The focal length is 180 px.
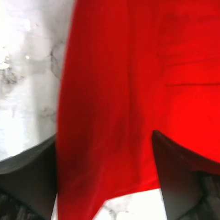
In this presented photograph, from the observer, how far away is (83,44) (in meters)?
0.143

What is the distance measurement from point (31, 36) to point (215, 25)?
176 mm

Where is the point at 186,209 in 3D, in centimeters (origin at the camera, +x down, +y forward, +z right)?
(4.4, 7.7, 3.4)

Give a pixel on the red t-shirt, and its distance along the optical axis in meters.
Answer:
(120, 92), 0.158 meters

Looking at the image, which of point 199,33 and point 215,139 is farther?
point 215,139

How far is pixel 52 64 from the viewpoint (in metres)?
0.153

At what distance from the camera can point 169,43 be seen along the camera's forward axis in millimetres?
169

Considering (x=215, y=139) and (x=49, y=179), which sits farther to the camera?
(x=215, y=139)

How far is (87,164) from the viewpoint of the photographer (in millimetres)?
145

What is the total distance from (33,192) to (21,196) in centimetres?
1.2

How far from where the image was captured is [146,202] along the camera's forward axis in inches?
7.95

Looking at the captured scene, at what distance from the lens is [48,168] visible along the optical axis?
0.109m

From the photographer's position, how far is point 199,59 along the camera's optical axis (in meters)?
0.182

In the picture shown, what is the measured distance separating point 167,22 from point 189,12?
2.7 cm

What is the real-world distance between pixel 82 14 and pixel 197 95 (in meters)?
0.138

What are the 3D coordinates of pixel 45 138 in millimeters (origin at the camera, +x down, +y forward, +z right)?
(25, 162, -57)

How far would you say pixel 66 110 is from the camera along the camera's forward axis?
0.143 meters

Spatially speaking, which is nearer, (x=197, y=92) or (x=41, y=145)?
(x=41, y=145)
